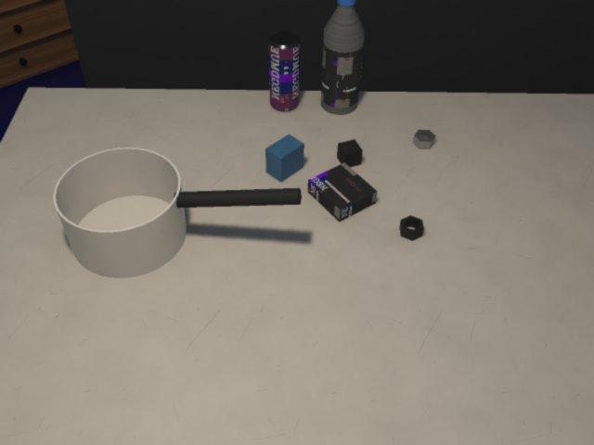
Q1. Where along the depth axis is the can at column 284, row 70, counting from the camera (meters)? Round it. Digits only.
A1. 1.11

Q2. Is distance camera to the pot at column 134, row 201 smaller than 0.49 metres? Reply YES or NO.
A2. NO.

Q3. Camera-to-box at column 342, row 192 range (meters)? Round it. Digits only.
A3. 0.99

